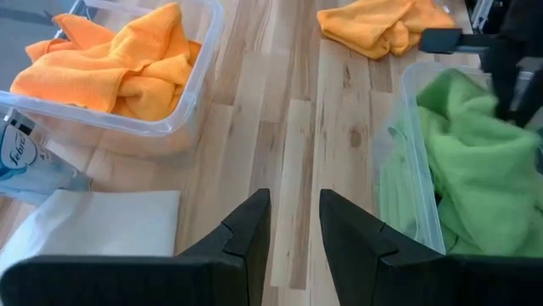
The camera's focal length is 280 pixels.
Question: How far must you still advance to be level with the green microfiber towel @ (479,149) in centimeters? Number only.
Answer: 12.6

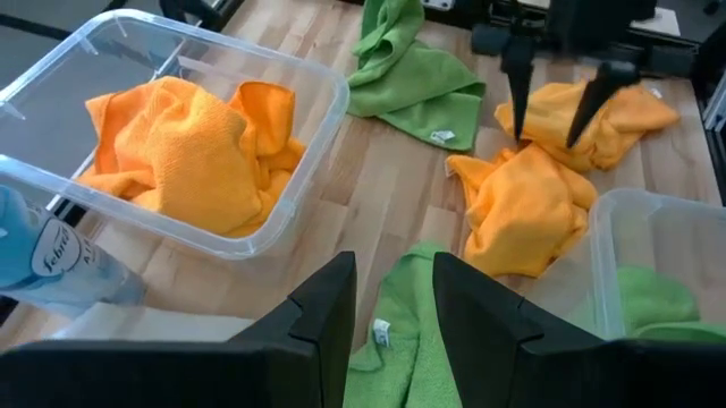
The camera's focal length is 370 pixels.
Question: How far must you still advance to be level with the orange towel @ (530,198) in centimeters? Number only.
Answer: 25.9

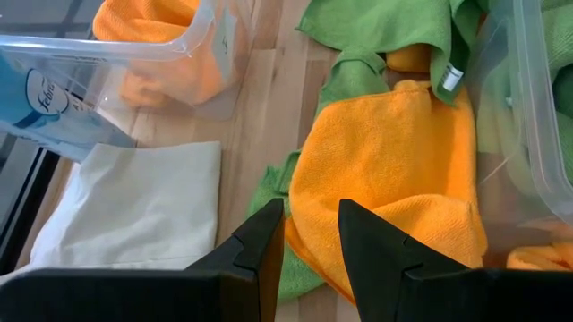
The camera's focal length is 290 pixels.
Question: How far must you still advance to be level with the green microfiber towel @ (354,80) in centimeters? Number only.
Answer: 22.3

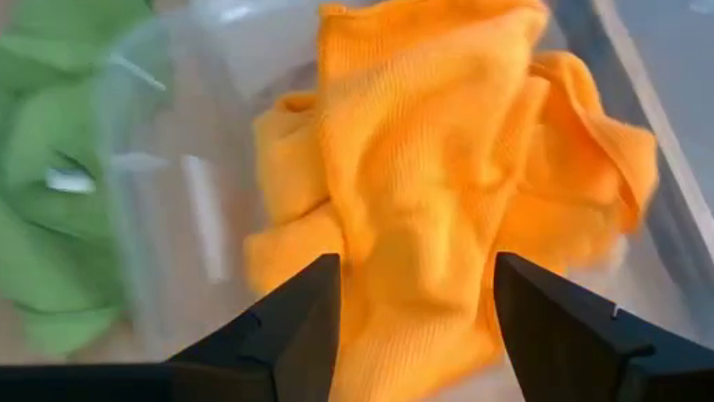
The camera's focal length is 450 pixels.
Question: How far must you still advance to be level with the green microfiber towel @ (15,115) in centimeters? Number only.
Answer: 18.5

